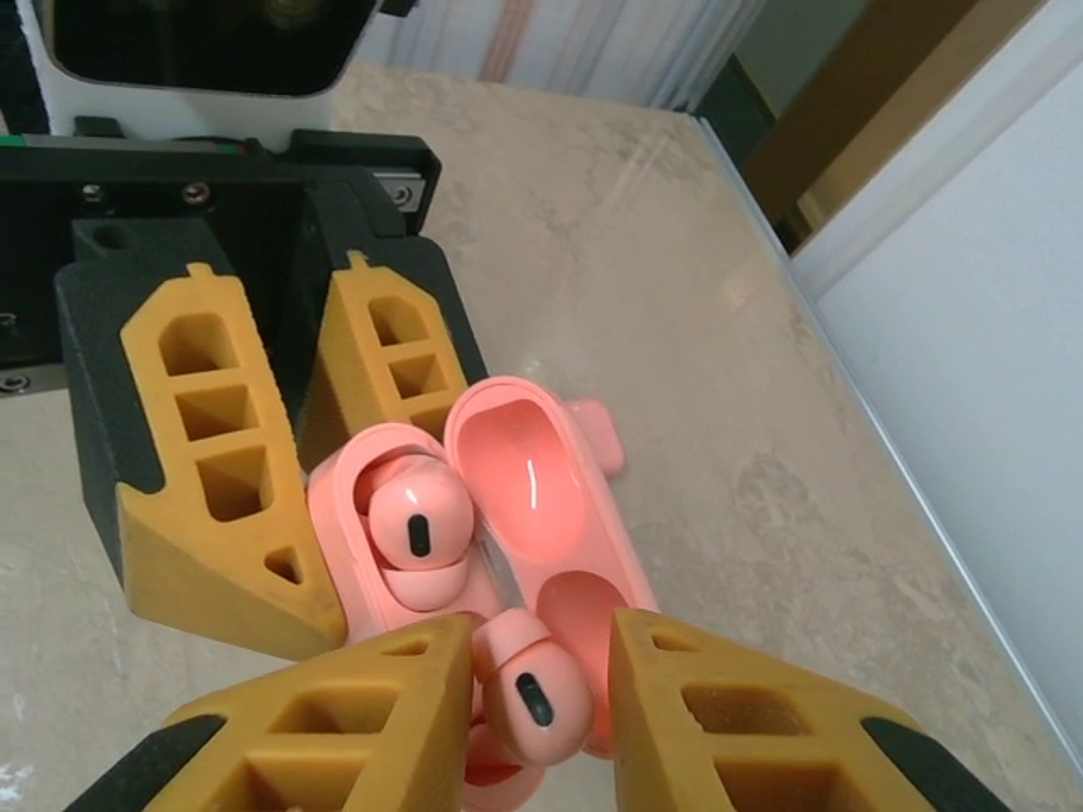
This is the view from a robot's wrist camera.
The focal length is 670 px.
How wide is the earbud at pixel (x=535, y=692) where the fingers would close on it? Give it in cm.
The earbud at pixel (x=535, y=692): about 1.4 cm.

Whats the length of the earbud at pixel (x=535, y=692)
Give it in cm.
My estimate is 2.0 cm.

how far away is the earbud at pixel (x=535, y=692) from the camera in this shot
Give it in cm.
The camera is 8.7 cm from the earbud at pixel (x=535, y=692).

